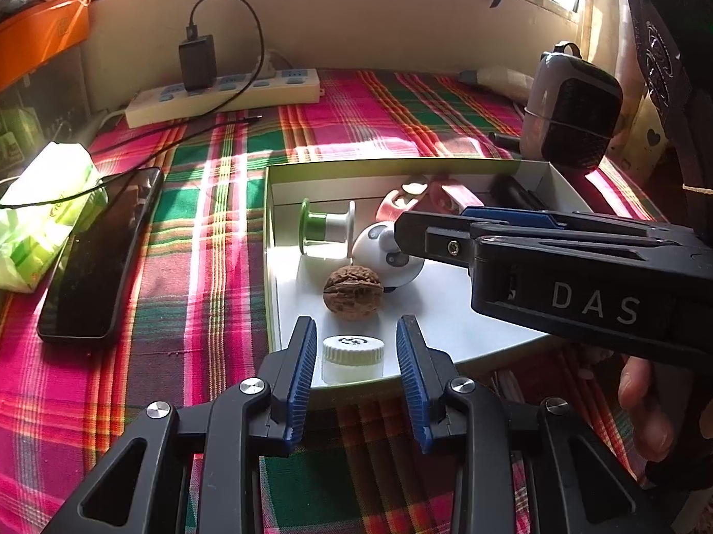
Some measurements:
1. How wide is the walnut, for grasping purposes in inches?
roughly 1.1 inches
